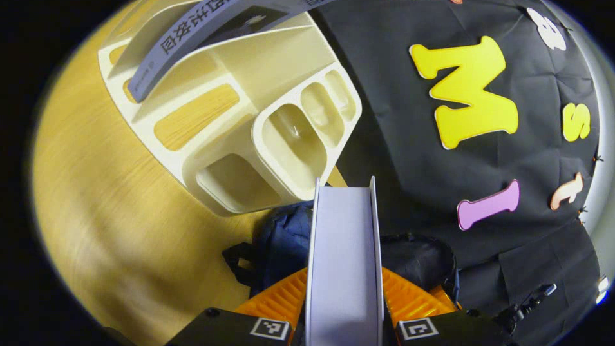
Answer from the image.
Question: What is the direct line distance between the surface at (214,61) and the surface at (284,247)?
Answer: 35.8 cm

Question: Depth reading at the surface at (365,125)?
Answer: 52.1 cm

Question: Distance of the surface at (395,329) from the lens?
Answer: 5.7 cm

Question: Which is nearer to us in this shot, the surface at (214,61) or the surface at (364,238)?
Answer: the surface at (364,238)

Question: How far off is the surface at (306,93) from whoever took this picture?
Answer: 23.5 cm

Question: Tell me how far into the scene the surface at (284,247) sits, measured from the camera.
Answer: 26.8 cm

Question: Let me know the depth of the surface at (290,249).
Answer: 27.3 cm

